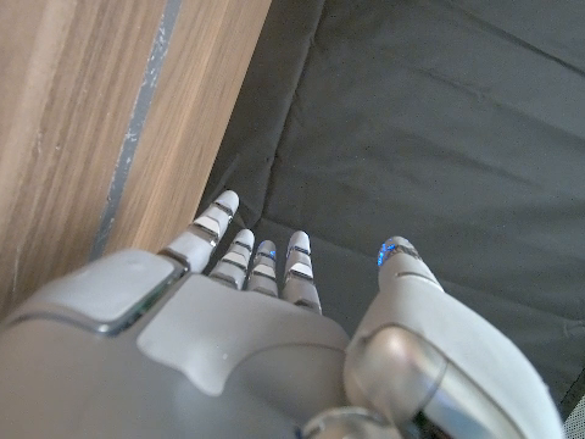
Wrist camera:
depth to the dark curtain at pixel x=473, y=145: 47.8 cm
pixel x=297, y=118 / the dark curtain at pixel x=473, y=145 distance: 30.2 cm
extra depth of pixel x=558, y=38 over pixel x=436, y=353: 40.6 cm
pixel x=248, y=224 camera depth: 47.9 cm
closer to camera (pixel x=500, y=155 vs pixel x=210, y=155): pixel x=210, y=155
